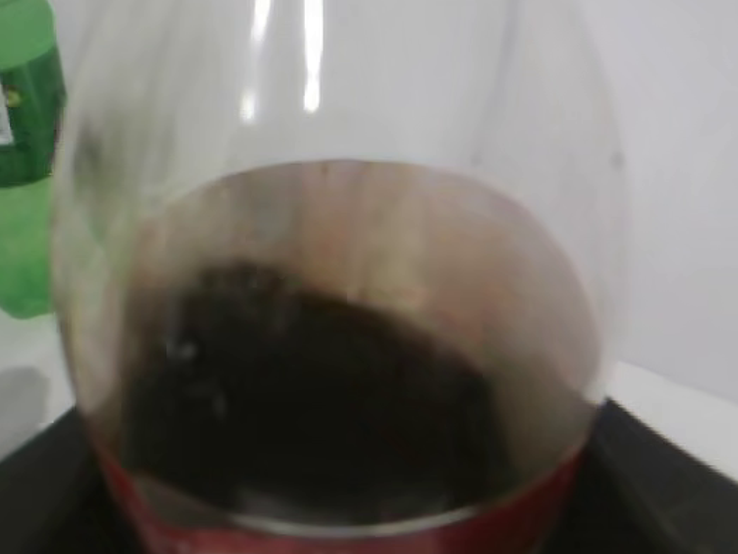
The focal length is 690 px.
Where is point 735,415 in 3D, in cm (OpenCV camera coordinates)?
(19.4, 7.3, 37.9)

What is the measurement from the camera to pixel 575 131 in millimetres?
324

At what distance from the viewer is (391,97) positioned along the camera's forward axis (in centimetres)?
34.2

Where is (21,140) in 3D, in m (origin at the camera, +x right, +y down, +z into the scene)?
(-0.151, -0.060, 0.297)

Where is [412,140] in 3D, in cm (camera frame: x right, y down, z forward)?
(2.2, -7.0, 35.0)

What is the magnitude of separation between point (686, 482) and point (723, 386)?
34.6 centimetres

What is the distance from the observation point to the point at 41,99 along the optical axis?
0.294 metres

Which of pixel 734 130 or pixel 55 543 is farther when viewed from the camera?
pixel 734 130

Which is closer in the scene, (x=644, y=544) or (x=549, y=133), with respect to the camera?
(x=644, y=544)

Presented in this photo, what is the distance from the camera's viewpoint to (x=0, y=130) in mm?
290

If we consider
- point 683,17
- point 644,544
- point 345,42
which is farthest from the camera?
point 345,42

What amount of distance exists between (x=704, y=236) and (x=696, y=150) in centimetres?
4.8

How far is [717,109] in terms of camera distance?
29.7cm

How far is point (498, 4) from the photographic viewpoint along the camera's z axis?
1.005 feet

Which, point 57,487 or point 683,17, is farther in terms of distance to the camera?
point 683,17

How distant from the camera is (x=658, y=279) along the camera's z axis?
1.189ft

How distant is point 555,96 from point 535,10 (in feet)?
0.130

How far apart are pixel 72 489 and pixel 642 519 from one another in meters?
0.058

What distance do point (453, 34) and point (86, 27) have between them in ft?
0.687

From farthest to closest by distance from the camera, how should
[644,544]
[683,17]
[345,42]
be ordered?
[345,42]
[683,17]
[644,544]

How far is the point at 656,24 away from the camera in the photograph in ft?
0.933

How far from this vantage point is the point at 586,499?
0.084m

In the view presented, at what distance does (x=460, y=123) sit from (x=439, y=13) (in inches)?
2.09
